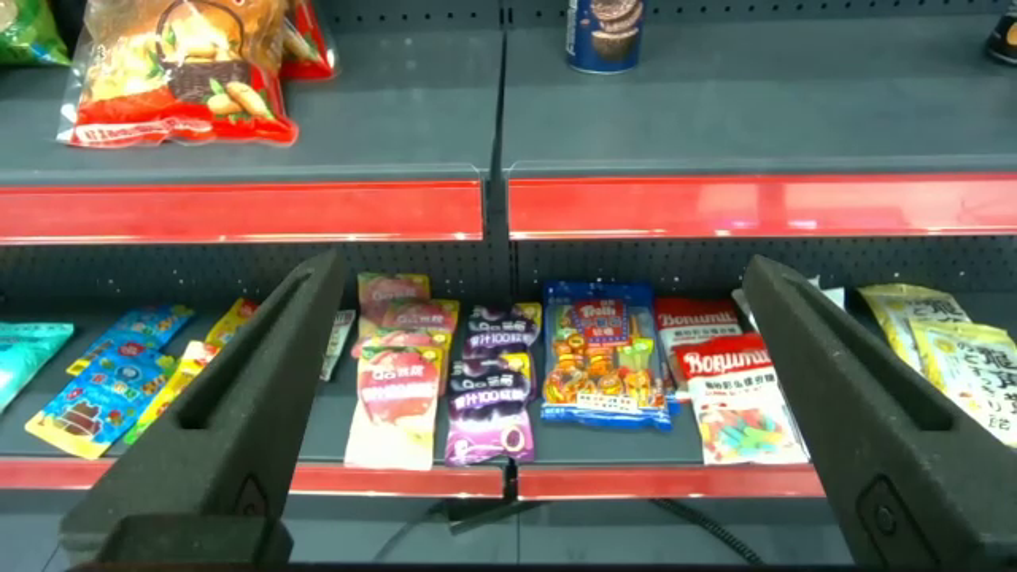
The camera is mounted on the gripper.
Question: Someone told to hand over the right one of the red-and-white packet located at (747, 423) and the purple packet located at (488, 382), as seen in this photo, gives the red-and-white packet located at (747, 423). Was that wrong?
Answer: no

Question: Which would survive longer if the image were gradually cropped from the left: the purple packet located at (488, 382) or the red-and-white packet located at (747, 423)?
Answer: the red-and-white packet

